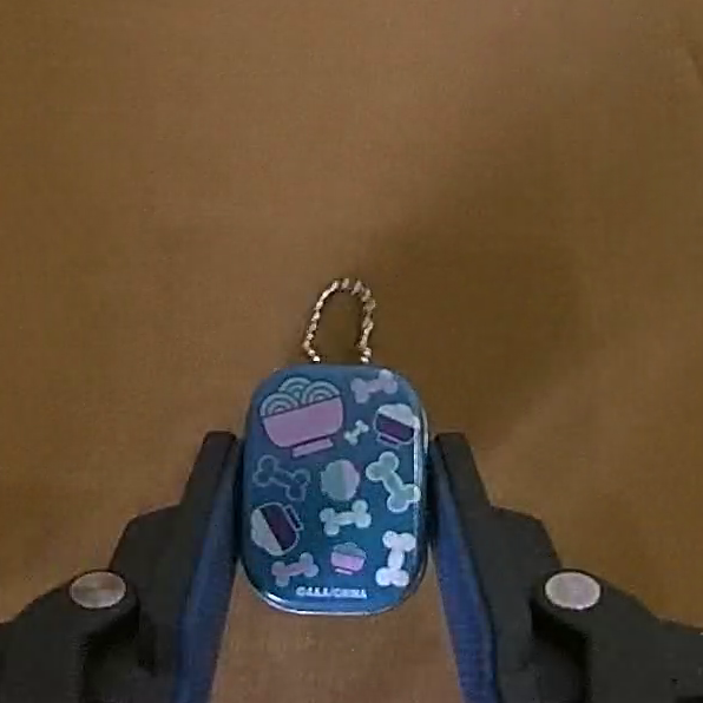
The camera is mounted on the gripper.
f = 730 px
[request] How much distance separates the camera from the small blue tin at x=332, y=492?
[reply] 10.2 cm.
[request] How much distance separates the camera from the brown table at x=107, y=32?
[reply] 17.8 cm.
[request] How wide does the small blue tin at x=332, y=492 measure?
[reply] Roughly 2.7 cm.
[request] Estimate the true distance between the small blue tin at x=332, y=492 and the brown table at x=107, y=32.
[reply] Around 13.4 cm.
